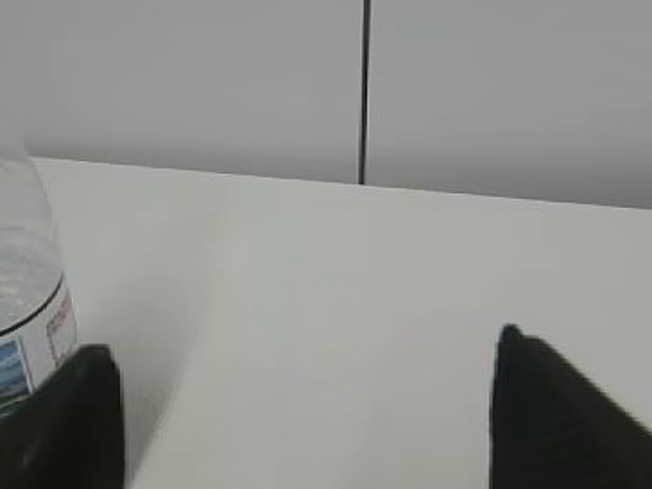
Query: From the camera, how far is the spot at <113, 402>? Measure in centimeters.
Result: 12.0 centimeters
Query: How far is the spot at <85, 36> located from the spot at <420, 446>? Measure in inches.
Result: 13.1 inches
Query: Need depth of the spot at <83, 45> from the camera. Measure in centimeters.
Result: 55.5 centimeters
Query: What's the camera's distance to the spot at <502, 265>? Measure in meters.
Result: 0.506 meters
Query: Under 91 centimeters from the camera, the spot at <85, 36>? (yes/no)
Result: yes
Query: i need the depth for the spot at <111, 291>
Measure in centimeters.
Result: 48.8 centimeters
